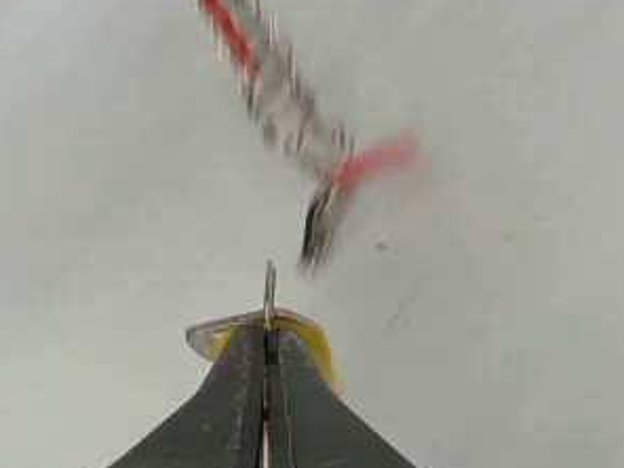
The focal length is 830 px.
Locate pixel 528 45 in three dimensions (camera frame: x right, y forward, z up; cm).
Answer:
(10.8, 41.8, 9.5)

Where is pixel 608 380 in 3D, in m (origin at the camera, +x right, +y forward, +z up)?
(0.121, 0.341, -0.060)

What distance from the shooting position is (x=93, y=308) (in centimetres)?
39.9

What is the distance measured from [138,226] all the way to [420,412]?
0.557ft

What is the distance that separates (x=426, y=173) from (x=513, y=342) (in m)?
0.092

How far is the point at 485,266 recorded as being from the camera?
1.220 feet

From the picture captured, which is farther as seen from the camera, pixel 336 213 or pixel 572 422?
pixel 336 213

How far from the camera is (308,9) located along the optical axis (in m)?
0.454

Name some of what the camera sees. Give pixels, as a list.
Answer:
- yellow-orange key [313,340]

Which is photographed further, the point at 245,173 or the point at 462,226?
the point at 245,173

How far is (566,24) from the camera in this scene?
419 mm

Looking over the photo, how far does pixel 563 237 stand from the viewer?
0.371 meters

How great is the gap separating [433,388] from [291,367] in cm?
24.6

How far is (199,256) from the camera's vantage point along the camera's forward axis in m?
0.401

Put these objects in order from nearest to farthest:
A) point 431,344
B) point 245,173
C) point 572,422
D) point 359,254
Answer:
point 572,422 < point 431,344 < point 359,254 < point 245,173

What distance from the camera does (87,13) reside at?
1.592 ft

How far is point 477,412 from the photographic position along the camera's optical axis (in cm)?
34.5

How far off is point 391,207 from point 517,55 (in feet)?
0.340
